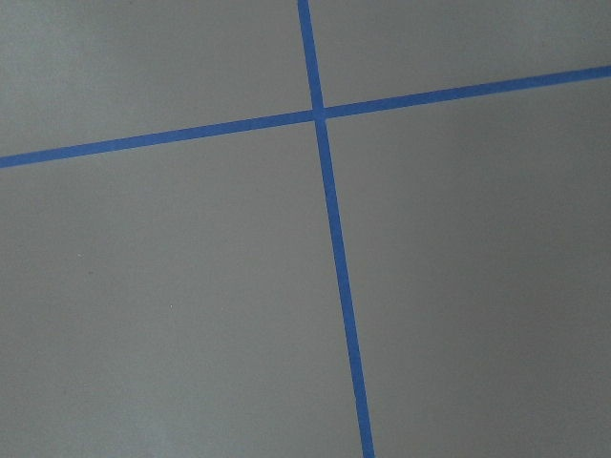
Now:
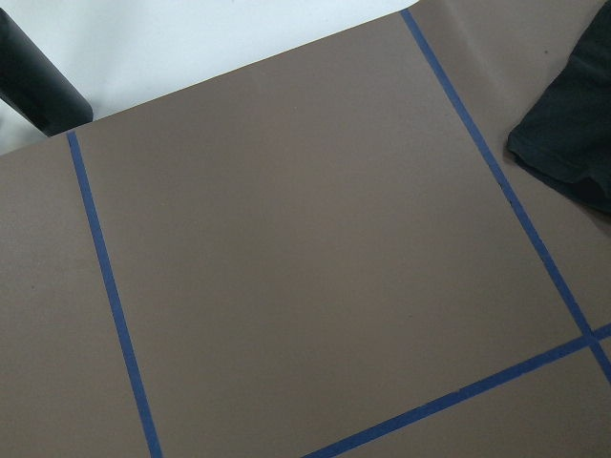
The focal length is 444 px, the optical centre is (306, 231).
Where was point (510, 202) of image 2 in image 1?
out of view
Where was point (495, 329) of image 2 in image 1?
out of view
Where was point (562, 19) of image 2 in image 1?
out of view
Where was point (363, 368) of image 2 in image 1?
[529, 25]
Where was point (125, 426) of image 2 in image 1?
[280, 25]
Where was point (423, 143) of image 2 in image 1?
out of view
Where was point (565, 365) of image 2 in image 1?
out of view
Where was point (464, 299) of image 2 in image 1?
out of view
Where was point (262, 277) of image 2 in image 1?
out of view
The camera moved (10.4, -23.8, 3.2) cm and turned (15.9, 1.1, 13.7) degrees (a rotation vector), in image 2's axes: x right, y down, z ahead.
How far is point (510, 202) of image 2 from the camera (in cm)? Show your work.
Match in image 1: out of view, so can't triangulate
Depth ≈ 44.7 cm
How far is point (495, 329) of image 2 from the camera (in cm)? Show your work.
Match in image 1: out of view, so can't triangulate
Depth ≈ 41.3 cm
